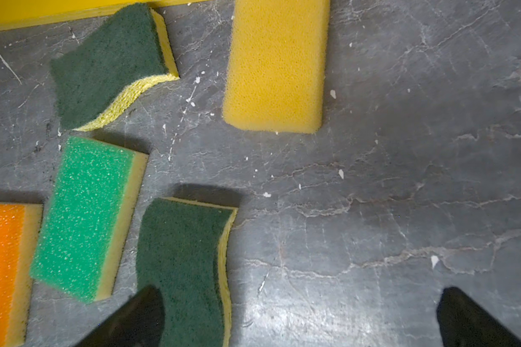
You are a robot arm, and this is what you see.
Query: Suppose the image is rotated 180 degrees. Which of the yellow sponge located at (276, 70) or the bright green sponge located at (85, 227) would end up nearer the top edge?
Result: The bright green sponge.
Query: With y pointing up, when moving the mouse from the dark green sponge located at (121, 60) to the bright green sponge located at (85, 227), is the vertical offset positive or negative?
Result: Negative.
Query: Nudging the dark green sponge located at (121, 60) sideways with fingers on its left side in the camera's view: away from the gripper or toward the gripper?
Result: Toward the gripper.
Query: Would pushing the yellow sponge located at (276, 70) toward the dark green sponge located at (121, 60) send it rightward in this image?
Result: No.
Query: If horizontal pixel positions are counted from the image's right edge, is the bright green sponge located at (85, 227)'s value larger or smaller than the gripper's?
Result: Larger.
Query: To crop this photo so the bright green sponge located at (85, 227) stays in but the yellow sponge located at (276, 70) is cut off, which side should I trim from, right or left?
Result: Right.
